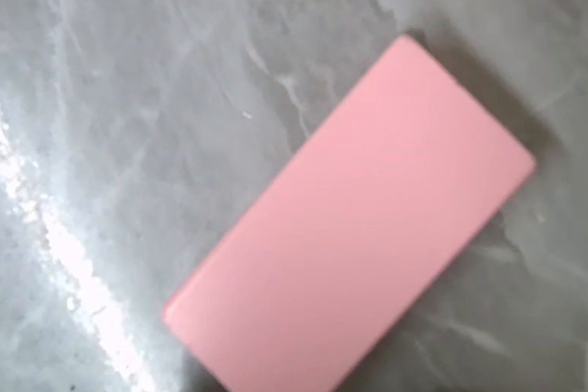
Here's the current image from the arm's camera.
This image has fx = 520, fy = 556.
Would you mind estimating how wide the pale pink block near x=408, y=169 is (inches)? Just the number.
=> 1.1
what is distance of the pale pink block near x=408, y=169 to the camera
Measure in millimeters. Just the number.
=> 82
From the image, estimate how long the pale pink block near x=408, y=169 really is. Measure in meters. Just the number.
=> 0.059
